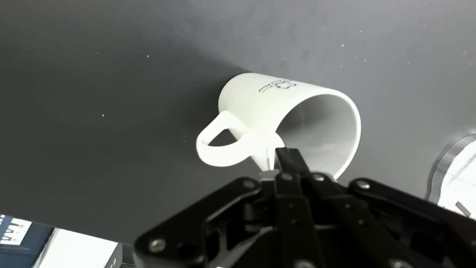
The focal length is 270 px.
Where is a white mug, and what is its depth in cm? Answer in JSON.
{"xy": [280, 112], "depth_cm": 18.4}
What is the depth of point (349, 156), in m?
0.220
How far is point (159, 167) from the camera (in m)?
0.298
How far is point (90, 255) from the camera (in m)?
0.522
